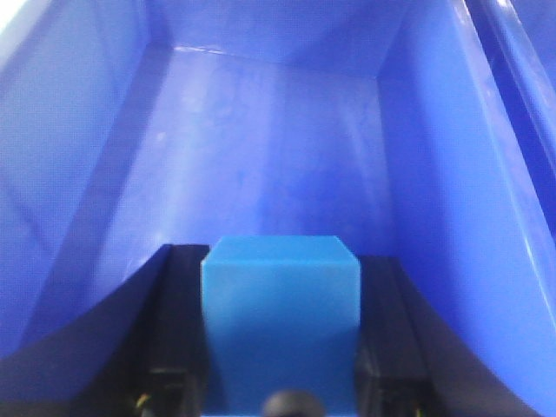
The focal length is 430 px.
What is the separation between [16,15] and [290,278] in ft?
1.017

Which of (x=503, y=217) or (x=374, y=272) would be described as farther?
(x=503, y=217)

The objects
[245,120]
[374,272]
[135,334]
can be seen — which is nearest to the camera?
[135,334]

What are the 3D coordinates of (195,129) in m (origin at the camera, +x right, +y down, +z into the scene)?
(-0.081, -0.067, 0.479)

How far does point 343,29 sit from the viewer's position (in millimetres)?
519

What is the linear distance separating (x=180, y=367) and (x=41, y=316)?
0.320m

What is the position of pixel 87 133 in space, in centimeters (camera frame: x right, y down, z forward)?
(-16.8, -5.2, 40.4)

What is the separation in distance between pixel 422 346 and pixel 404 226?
350mm

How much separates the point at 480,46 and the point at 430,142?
0.086 meters

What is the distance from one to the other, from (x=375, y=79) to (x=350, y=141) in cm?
12.1

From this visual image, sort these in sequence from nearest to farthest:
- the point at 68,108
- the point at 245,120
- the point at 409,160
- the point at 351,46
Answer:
the point at 68,108
the point at 409,160
the point at 245,120
the point at 351,46

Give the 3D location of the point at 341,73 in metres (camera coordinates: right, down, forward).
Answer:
(0.098, -0.153, 0.568)

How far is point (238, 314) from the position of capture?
85 millimetres

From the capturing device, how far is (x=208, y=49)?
0.554 meters

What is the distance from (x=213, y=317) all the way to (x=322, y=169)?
39.2 cm

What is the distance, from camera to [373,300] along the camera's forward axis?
8.9 cm

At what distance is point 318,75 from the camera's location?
0.562 m

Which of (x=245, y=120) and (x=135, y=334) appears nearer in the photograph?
(x=135, y=334)

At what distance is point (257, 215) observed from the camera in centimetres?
42.3

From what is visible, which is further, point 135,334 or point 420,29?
point 420,29

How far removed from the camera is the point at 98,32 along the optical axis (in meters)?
0.403

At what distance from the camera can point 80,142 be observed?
0.393 metres

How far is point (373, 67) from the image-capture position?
557mm
